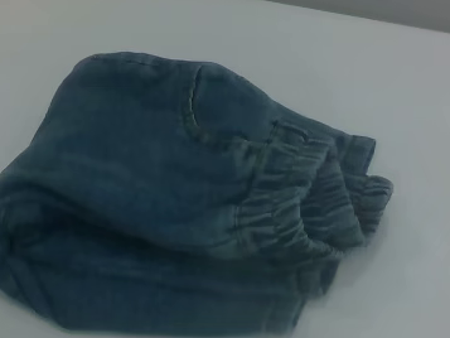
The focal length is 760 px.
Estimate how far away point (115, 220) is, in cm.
50.3
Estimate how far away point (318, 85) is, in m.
0.689
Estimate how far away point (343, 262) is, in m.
0.552
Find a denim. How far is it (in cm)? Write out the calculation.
Pixel: (173, 203)
Edge pixels: (31, 142), (328, 287)
Size in pixels = √((328 - 31)² + (287 - 142)²) = 331 px
Physical size ≈ 24.1 cm
Depth = focal length × physical size / size in pixels = 760 × 24.1 / 331 = 55.3 cm
